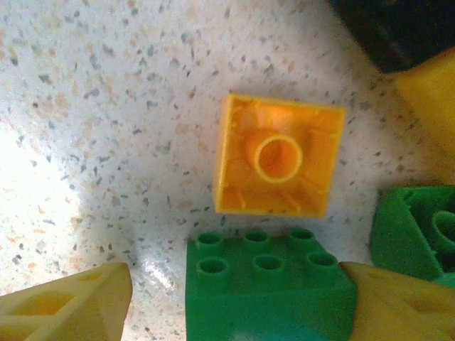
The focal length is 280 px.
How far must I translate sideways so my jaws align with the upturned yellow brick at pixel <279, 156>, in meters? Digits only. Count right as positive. +0.013
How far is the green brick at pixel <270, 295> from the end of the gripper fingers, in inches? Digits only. 0.8
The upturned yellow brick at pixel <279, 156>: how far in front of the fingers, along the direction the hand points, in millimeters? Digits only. 8
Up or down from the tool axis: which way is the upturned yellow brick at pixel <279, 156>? up
